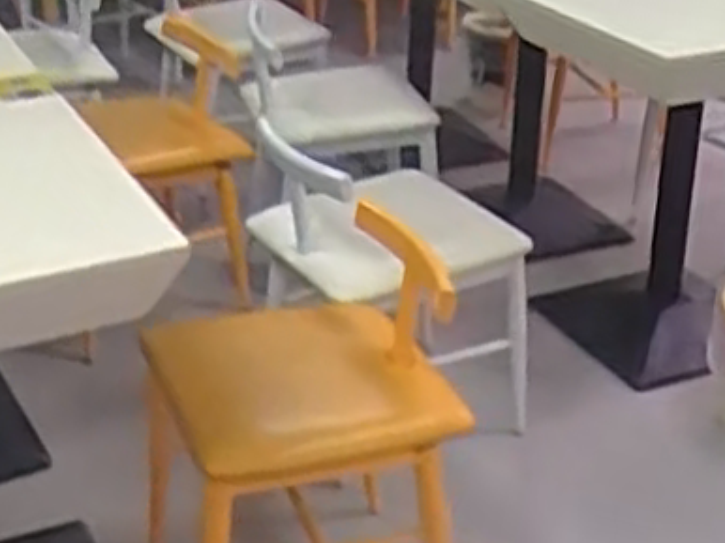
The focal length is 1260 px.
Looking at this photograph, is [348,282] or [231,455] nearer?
[231,455]

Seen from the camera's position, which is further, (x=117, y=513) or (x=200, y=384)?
(x=117, y=513)

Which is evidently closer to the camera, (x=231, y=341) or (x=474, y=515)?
(x=231, y=341)

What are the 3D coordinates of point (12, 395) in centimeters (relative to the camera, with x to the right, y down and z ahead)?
(-67.5, 23.9, 245.5)

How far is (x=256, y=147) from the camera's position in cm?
276.5

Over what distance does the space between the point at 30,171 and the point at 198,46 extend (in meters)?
1.169

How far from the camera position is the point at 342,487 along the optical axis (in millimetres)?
2188

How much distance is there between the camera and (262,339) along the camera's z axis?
188.4 centimetres

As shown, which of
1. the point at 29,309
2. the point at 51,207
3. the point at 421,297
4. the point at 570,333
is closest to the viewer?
the point at 29,309

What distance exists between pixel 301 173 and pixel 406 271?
270 millimetres

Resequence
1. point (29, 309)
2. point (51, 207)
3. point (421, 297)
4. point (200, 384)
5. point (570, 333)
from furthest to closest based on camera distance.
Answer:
point (570, 333), point (421, 297), point (200, 384), point (51, 207), point (29, 309)

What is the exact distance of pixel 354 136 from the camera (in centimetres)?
273.7

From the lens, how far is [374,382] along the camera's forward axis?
5.921 ft

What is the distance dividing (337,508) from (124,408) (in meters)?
0.540

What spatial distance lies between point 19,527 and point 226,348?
1.926ft

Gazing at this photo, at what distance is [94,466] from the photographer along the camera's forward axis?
2.296 m

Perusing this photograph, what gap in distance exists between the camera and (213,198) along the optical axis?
286.1cm

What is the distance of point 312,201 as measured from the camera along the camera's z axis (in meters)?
2.274

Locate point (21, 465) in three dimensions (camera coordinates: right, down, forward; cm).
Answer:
(-62.2, 35.3, 232.2)

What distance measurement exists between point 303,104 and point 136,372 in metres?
0.685

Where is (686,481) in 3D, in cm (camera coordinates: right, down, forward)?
(62.0, 40.3, 238.4)

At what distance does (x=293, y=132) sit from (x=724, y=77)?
0.968m

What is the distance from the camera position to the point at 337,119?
9.103 feet
